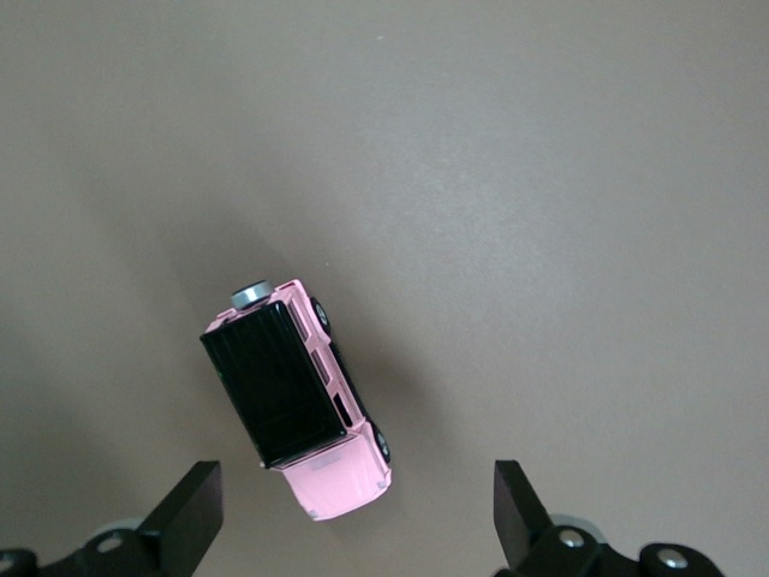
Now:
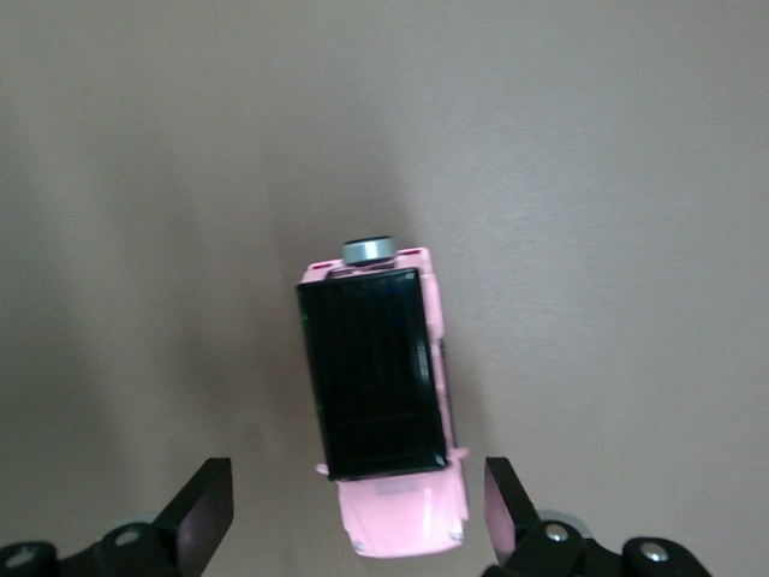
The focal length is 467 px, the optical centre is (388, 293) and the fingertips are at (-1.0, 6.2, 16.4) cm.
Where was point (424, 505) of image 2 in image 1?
[350, 468]
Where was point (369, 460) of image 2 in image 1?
[288, 445]
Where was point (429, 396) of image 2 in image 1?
[319, 388]
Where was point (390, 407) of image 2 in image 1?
[293, 404]
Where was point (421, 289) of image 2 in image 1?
[290, 314]
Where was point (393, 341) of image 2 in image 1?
[280, 357]
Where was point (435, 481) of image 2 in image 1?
[352, 448]
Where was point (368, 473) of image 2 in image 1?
[294, 455]
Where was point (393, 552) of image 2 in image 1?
[340, 510]
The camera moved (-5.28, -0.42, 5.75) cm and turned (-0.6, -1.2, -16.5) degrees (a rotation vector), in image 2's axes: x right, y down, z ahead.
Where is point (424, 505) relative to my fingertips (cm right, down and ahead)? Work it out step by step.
Match in image 1: (350, 468)
Lens distortion: small
Without the rotation = (350, 468) rotated by (0.6, 1.2, 16.5) degrees = (313, 446)
Parallax in x = 313 - 424 = -111 px
Pixels from centre = 313 - 388 = -75 px
Depth = (focal length * move right - pixels from centre * move ahead) / parallax = (467 * (-5.28) - (-75) * 5.75) / (-111) = (-2465.76 - (-431.25)) / (-111) = -2034.51 / (-111) = 18.3 cm
Right of the camera = (x - centre x) * depth / focal length = (424 - 388) * 18.3 / 467 = 1.4 cm
Down from the camera = (y - centre y) * depth / focal length = (505 - 293) * 18.3 / 467 = 8.3 cm
From the fingertips = (right, down, depth) - fingertips = (1.4, 8.3, 18.3) - (-1.0, 6.2, 16.4) = (2.4, 2.1, 1.9) cm
Between the fingers? no
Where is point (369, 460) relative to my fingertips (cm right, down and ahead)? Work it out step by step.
Match in image 1: (288, 445)
Lens distortion: small
Without the rotation = (288, 445) rotated by (0.6, 1.2, 16.5) degrees = (260, 406)
Parallax in x = 260 - 369 = -109 px
Pixels from centre = 260 - 388 = -128 px
Depth = (focal length * move right - pixels from centre * move ahead) / parallax = (467 * (-5.28) - (-128) * 5.75) / (-109) = (-2465.76 - (-736)) / (-109) = -1729.76 / (-109) = 15.9 cm
Right of the camera = (x - centre x) * depth / focal length = (369 - 388) * 15.9 / 467 = -0.6 cm
Down from the camera = (y - centre y) * depth / focal length = (460 - 293) * 15.9 / 467 = 5.7 cm
From the fingertips = (right, down, depth) - fingertips = (-0.6, 5.7, 15.9) - (-1.0, 6.2, 16.4) = (0.4, -0.5, -0.5) cm
Between the fingers? yes
